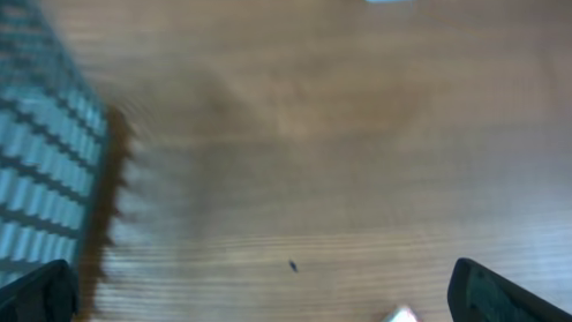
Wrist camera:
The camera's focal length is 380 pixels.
### What's farther from the viewpoint: the point at 157,6 or the point at 413,210?
the point at 157,6

### Who's farther from the camera here, the point at 129,249 or the point at 385,69?
the point at 385,69

### If I'm looking through this camera, how far away is the point at 114,141?
47.3 cm

### What's the camera's distance to the point at 180,51?
52.0 cm

### What's the camera depth reading for the point at 288,46?
52.7 cm

